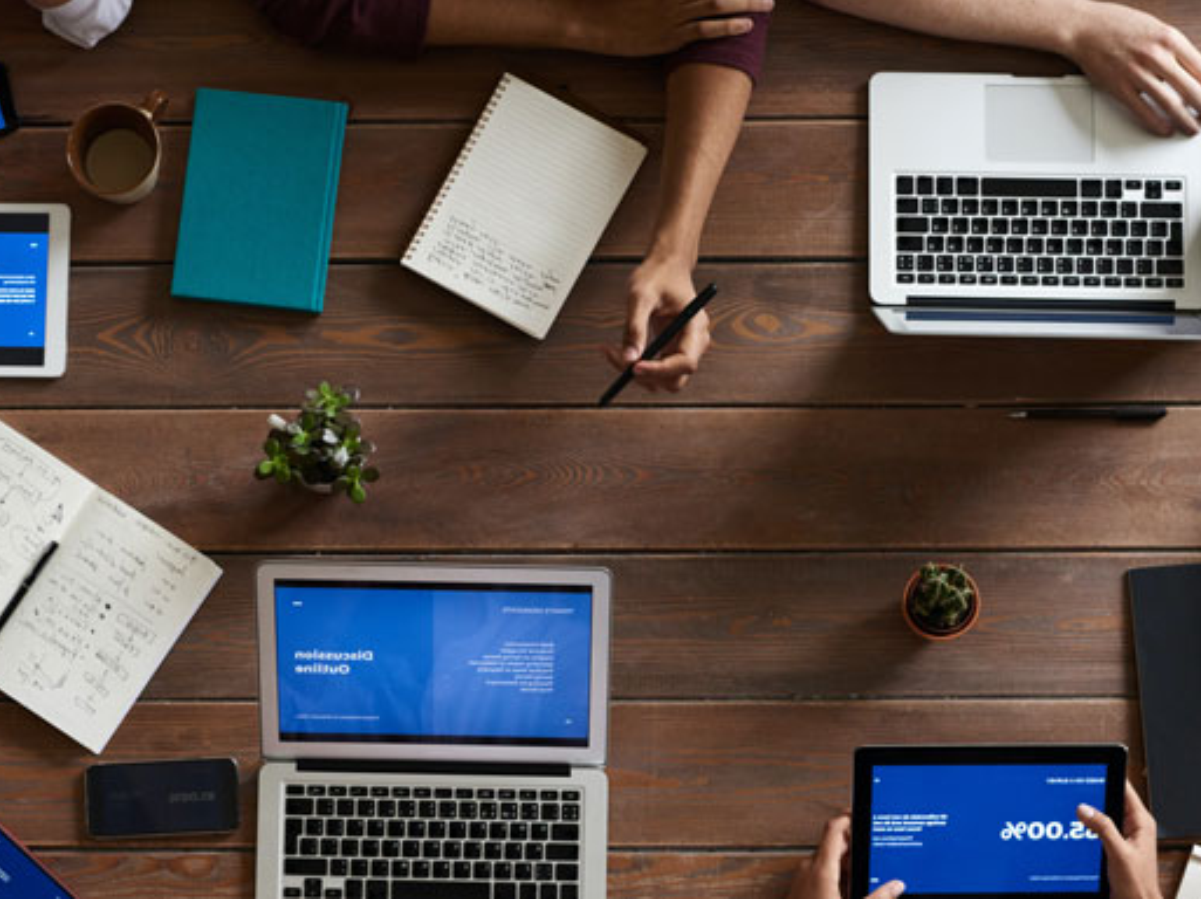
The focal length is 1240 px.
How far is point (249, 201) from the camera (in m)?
1.602
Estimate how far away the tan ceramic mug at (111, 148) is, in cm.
161.0
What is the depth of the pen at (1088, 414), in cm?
154.9
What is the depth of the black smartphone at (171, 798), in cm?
153.8
